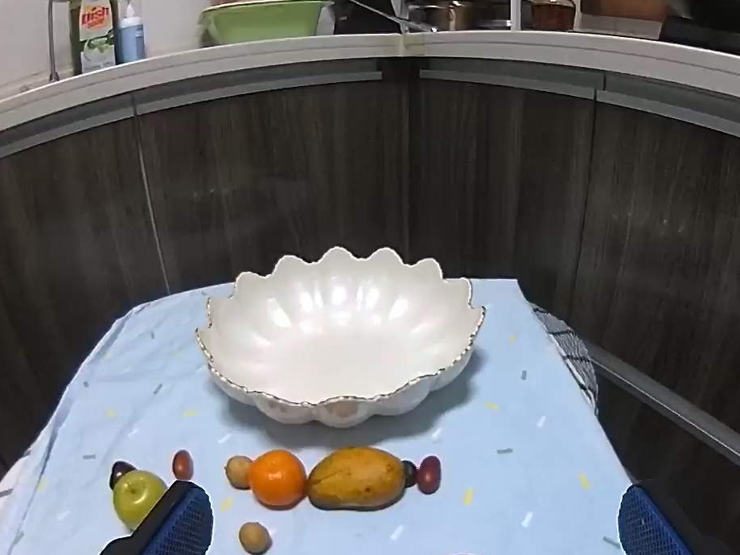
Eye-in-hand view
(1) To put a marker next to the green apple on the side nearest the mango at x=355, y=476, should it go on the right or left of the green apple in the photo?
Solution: right
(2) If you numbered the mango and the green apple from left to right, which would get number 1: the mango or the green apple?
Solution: the green apple
